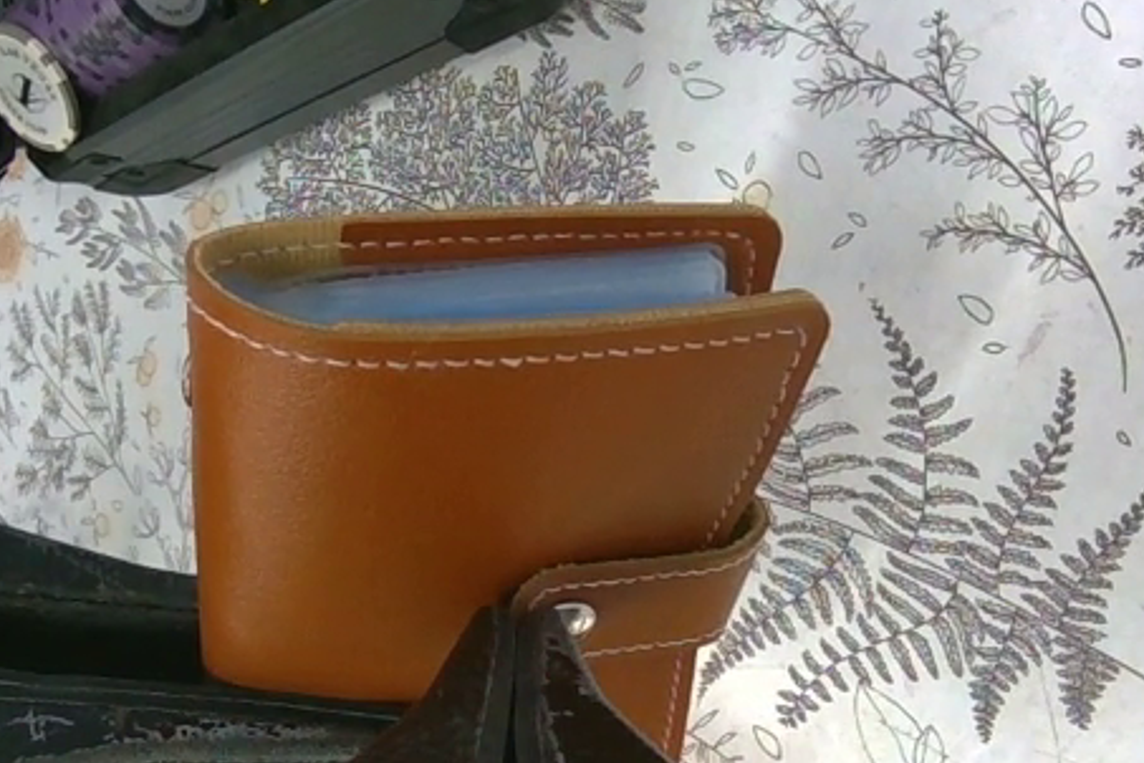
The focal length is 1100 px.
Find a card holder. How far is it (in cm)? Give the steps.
Pixel: (445, 466)
Endpoints: (194, 493), (759, 475)
Size in pixels = √((759 − 194)² + (493 − 475)²) = 565 px
Actual size ≈ 7.1 cm
Distance from the camera = focal length × actual size / size in pixels = 1100 × 7.1 / 565 = 13.8 cm
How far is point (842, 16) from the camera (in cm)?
24.5
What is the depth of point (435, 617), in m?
0.14
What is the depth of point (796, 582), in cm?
25.5
